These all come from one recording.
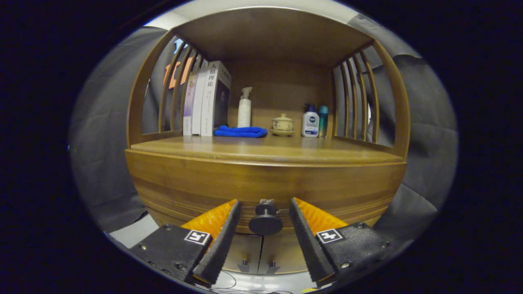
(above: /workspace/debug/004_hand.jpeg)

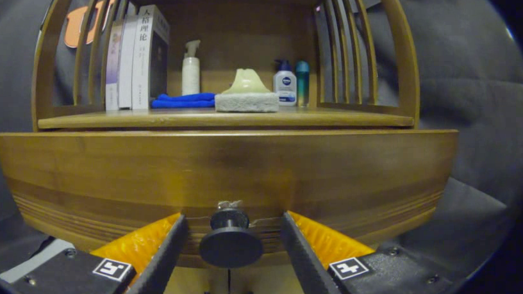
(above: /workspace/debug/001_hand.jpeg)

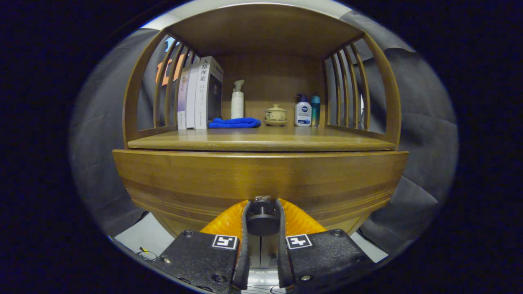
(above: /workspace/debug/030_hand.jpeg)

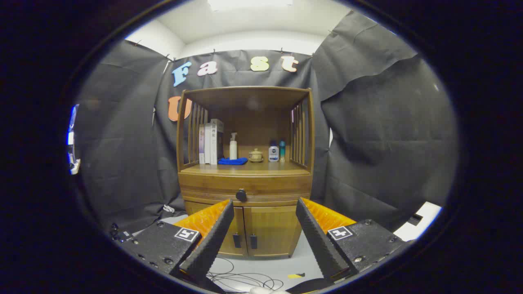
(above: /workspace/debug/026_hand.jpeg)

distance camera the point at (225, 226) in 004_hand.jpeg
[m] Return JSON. {"answer_m": 0.084}
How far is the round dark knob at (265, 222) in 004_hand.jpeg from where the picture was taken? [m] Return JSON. {"answer_m": 0.113}
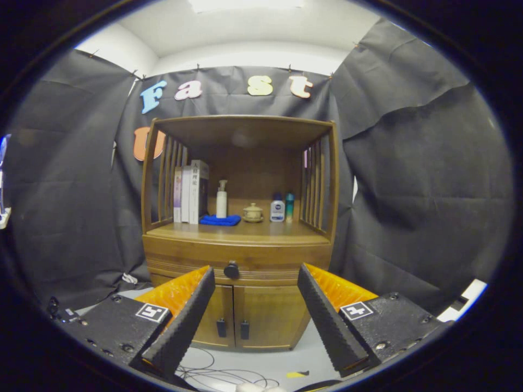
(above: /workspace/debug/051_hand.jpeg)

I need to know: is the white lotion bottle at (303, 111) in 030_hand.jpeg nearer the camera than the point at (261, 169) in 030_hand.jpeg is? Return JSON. {"answer": false}
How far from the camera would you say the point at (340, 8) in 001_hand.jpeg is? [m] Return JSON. {"answer_m": 0.358}
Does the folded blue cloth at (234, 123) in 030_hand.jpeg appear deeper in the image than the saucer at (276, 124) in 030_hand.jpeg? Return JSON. {"answer": false}
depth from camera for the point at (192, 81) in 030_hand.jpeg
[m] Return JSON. {"answer_m": 0.296}
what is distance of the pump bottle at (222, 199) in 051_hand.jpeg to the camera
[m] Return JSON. {"answer_m": 0.733}
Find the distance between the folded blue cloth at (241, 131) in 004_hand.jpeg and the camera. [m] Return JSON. {"answer_m": 0.356}
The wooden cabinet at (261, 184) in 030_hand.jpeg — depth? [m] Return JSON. {"answer_m": 0.142}
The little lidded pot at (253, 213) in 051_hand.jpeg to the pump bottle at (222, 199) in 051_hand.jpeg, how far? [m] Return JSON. {"answer_m": 0.149}
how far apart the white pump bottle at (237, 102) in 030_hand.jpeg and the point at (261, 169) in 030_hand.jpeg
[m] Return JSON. {"answer_m": 0.371}
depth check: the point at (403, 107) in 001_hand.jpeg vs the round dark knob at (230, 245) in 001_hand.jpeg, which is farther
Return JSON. {"answer": "point at (403, 107) in 001_hand.jpeg"}
